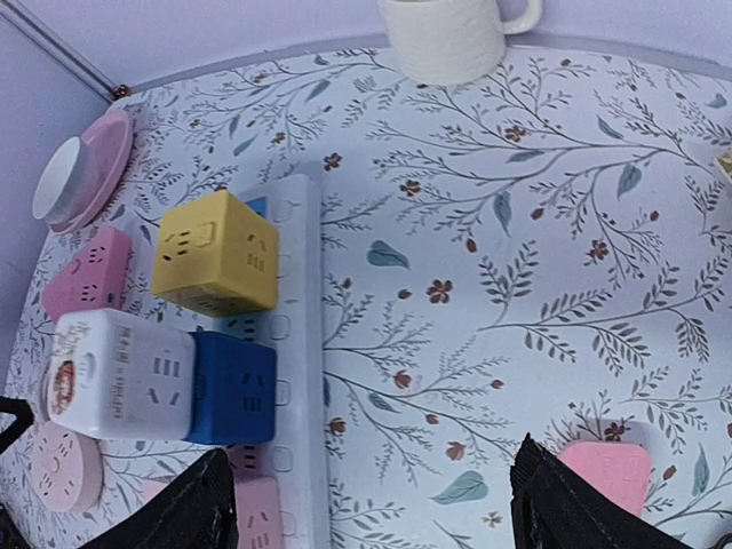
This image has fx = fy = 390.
Decreasing the gripper's distance from the yellow cube at (217, 256) requires a lateral move to the left.
Carrying the white mug to the yellow cube at (217, 256) means a horizontal move to the left in the frame.
The vertical direction in the picture that takes the yellow cube at (217, 256) to the white mug is up.
